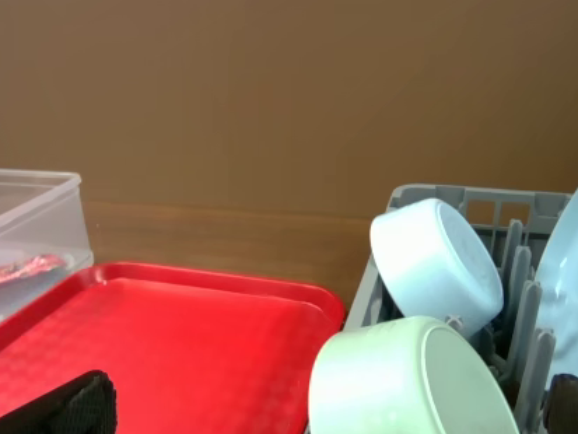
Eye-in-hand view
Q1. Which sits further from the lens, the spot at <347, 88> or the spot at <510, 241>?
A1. The spot at <347, 88>

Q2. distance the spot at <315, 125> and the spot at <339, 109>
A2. ~3.8 cm

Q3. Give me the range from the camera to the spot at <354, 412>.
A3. ~17.9 cm

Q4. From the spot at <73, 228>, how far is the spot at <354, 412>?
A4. ~43.5 cm

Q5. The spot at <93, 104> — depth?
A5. ~68.9 cm

